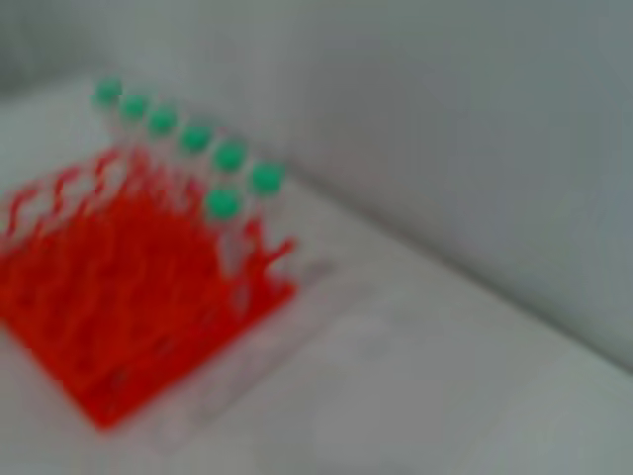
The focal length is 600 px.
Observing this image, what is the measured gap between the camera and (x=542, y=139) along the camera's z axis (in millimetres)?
410

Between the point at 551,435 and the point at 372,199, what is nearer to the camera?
the point at 551,435

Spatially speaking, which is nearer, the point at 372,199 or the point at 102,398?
the point at 102,398

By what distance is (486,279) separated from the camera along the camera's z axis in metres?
0.508

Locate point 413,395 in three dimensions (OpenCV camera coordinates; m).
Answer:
(0.063, 0.108, 0.417)

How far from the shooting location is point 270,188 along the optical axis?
0.432 m

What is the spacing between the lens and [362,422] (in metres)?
0.400

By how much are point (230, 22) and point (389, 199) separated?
217mm

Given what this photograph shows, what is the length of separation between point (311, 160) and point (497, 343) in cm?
24.7

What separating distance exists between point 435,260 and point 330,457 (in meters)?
0.213

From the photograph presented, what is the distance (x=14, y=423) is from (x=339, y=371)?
220mm

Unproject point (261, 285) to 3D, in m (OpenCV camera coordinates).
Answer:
(-0.050, 0.038, 0.483)

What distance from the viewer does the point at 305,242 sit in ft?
1.806

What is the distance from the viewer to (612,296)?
0.438 m

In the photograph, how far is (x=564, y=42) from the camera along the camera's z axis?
0.366 m

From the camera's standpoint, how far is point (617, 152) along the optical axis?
15.03 inches

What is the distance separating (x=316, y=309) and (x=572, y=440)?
0.203m

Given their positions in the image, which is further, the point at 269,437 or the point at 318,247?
the point at 318,247

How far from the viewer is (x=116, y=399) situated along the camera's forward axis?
0.400 metres

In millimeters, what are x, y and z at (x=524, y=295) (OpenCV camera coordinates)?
(164, 46, 490)

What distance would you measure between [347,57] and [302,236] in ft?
0.546
